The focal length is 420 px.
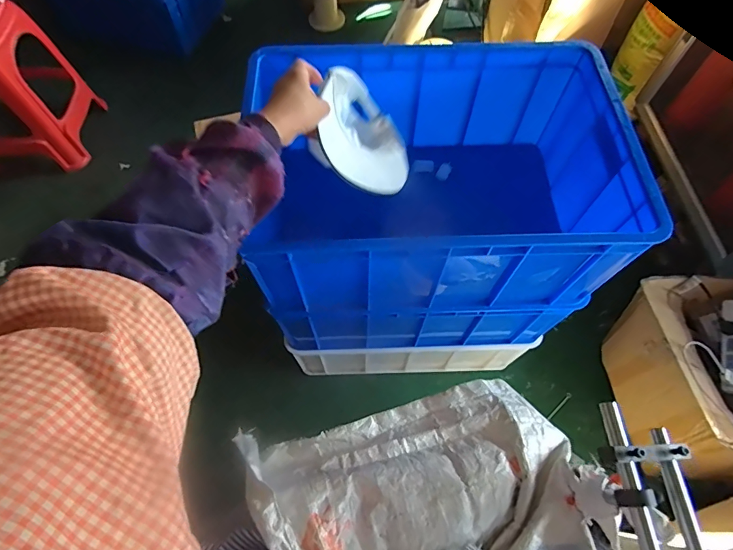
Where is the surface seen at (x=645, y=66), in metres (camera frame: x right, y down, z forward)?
(1.006, -0.754, 1.533)

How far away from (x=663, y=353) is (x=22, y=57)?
7.428 ft

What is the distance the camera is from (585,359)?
1210 mm

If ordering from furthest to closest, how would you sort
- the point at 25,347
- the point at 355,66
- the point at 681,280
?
the point at 681,280 > the point at 355,66 > the point at 25,347

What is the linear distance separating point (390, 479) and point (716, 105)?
1503mm

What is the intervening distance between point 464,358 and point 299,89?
86.4cm

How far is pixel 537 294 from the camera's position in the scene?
0.75m

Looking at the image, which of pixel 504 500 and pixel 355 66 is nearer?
pixel 504 500

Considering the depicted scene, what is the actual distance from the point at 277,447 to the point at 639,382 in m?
0.93

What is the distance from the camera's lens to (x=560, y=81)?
80.9 cm

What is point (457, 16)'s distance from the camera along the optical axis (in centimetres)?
189.3

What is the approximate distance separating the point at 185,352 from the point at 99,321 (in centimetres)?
7.7

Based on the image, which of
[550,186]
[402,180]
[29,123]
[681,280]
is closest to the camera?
[402,180]

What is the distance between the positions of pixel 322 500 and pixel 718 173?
1397mm

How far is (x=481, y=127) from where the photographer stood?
0.92m

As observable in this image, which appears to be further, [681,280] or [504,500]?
[681,280]

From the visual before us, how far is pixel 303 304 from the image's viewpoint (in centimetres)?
75.7

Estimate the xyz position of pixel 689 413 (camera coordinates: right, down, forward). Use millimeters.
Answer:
(692, 297, 909)

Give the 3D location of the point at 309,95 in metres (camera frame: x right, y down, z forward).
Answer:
(-0.064, -0.204, 0.482)

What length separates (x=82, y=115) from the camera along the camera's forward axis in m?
1.62

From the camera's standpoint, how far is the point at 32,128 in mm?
1438

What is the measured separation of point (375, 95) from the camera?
837 mm

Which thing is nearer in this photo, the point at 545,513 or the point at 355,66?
the point at 545,513
